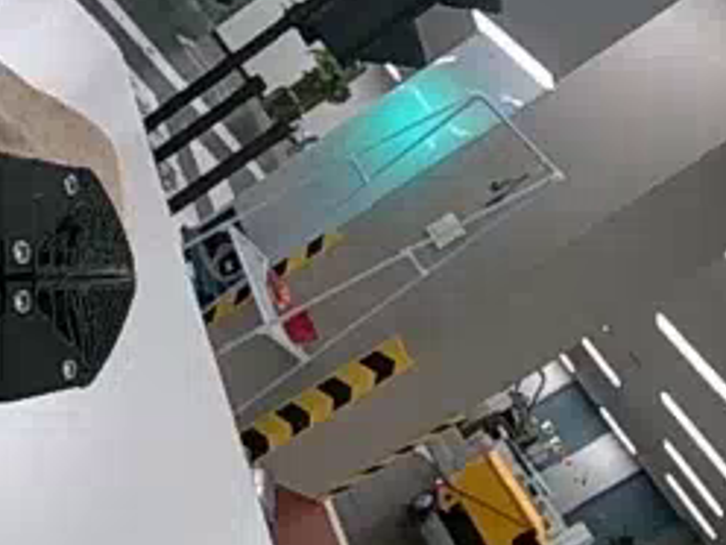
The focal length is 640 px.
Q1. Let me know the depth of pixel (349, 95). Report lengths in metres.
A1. 10.842 metres

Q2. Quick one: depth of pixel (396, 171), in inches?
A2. 108.4 inches

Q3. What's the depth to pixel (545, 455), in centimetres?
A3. 1261.8 centimetres

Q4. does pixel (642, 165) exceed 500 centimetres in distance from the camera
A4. no

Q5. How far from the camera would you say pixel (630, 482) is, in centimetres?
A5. 1276.9 centimetres

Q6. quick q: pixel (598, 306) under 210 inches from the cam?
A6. yes

